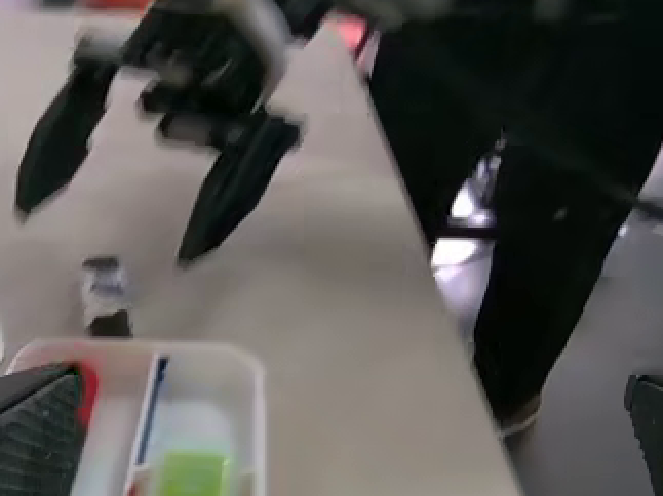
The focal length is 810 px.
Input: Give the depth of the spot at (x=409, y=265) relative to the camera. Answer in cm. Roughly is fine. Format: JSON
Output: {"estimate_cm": 37}
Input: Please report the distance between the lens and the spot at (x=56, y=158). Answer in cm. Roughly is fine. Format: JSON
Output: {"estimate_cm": 32}
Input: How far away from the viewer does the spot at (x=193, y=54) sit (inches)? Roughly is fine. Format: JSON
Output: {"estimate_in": 13}
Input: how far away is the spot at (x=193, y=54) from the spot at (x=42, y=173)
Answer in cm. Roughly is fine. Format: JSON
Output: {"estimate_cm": 8}
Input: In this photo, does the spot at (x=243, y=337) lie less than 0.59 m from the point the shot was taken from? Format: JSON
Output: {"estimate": true}
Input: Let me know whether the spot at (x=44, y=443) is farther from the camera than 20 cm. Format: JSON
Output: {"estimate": false}
